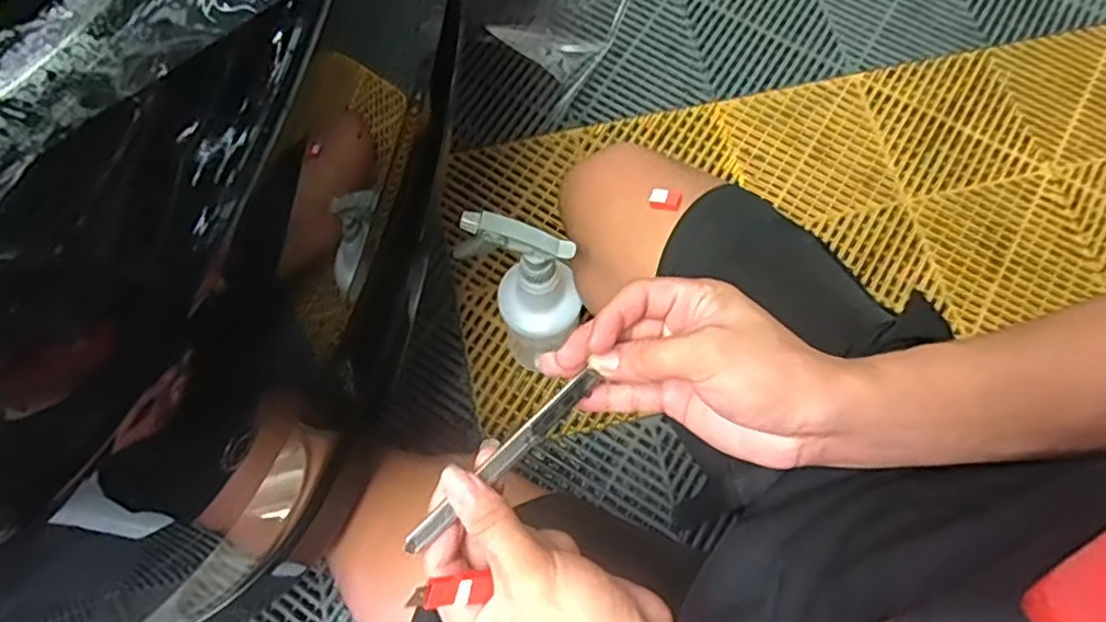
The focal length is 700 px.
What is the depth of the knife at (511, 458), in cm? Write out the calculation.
Edge pixels: (405, 551), (597, 372)
Physical size across the line of sight ≈ 13.6 cm
Size in pixels = sqrt((597 - 405)^2 + (551 - 372)^2) = 262 px
Distance = focal length * physical size / size in pixels = 700 * 13.6 / 262 = 36.3 cm
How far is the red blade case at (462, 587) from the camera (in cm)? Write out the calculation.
Edge pixels: (424, 592), (493, 586)
Physical size across the line of sight ≈ 3.3 cm
Size in pixels = sqrt((493 - 424)^2 + (592 - 586)^2) = 69 px
Distance = focal length * physical size / size in pixels = 700 * 3.3 / 69 = 33.5 cm
